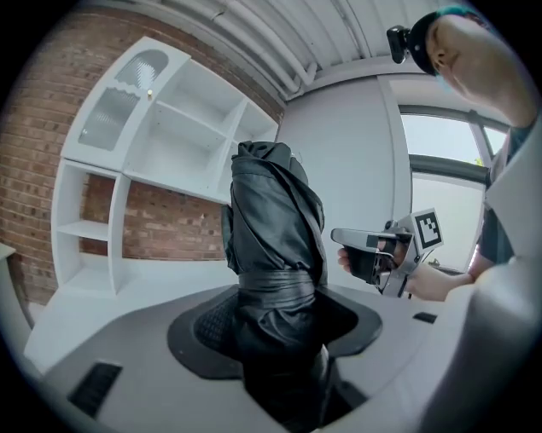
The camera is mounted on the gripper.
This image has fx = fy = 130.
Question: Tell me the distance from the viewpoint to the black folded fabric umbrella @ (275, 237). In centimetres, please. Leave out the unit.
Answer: 8.5

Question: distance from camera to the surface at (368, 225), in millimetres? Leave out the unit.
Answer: 666

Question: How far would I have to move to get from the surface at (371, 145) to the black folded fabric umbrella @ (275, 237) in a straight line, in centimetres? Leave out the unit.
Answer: 106.4

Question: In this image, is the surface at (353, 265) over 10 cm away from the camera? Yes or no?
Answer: yes

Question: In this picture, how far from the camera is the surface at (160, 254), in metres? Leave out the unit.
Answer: 0.670

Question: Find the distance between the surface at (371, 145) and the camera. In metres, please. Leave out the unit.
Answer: 0.700

